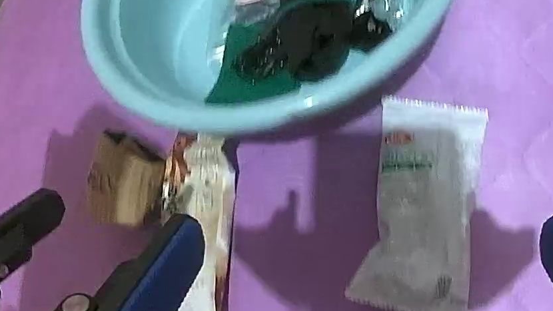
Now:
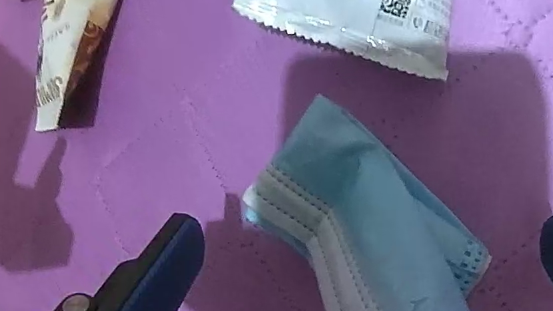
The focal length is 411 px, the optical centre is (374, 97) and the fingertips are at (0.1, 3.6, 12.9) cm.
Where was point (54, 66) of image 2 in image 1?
[201, 309]
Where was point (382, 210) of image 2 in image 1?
out of view
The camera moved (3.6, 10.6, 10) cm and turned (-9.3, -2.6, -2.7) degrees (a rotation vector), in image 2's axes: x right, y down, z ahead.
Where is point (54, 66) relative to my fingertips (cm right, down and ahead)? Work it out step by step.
Match in image 1: (201, 309)
Lens distortion: too large to triangulate
Estimated depth ≈ 14.4 cm
Right of the camera ≈ -14.5 cm
Down from the camera ≈ -1.4 cm
From the fingertips = (right, down, depth) − fingertips = (-14.5, -1.4, 14.4) − (0.1, 3.6, 12.9) = (-14.6, -5.0, 1.5) cm
Would closing now pinch that exact spot? no
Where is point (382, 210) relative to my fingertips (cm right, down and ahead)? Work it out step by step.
Match in image 1: out of view, so can't triangulate
Estimated depth ≈ 10.7 cm
Right of the camera = (x − centre x) × depth / focal length = (382 − 374) × 10.7 / 411 = 0.2 cm
Down from the camera = (y − centre y) × depth / focal length = (210 − 97) × 10.7 / 411 = 2.9 cm
From the fingertips = (right, down, depth) − fingertips = (0.2, 2.9, 10.7) − (0.1, 3.6, 12.9) = (0.1, -0.7, -2.2) cm
Would closing now pinch that exact spot? maybe
